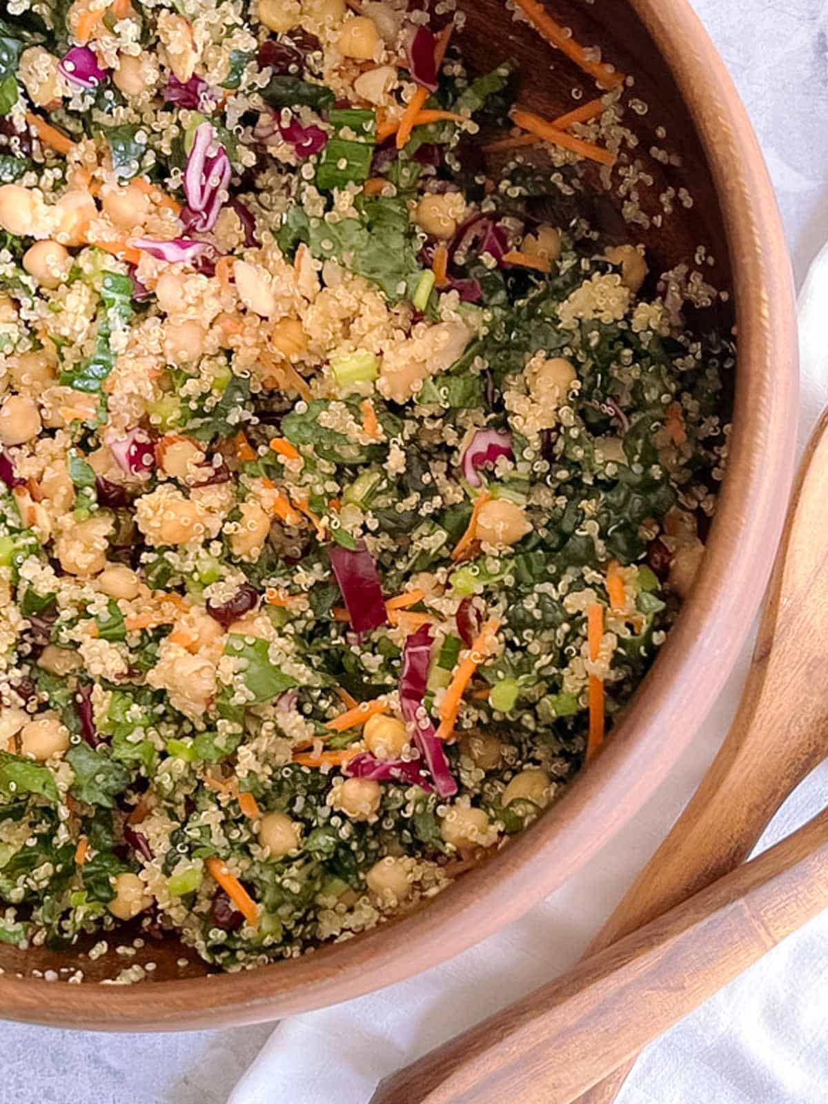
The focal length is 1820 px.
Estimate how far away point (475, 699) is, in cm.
41.4
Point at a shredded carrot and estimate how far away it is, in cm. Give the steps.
Location: (422, 92)
Endpoints: (397, 147), (452, 23)
Apparent span = √((452 − 397)² + (147 − 23)²) = 136 px
Real span ≈ 3.2 cm
Depth = focal length × real span / apparent span = 1820 × 3.2 / 136 = 42.8 cm
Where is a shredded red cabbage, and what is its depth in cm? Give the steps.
Location: (417, 709)
Endpoints: (408, 636), (439, 795)
Apparent span = √((439 − 408)² + (795 − 636)²) = 162 px
Real span ≈ 3.7 cm
Depth = focal length × real span / apparent span = 1820 × 3.7 / 162 = 41.6 cm
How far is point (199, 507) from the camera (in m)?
0.428
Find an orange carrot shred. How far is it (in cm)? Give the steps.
Location: (561, 137)
Endpoints: (513, 114), (614, 163)
Apparent span = √((614 − 513)² + (163 − 114)²) = 112 px
Real span ≈ 2.6 cm
Depth = focal length × real span / apparent span = 1820 × 2.6 / 112 = 42.2 cm
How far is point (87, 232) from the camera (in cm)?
43.1
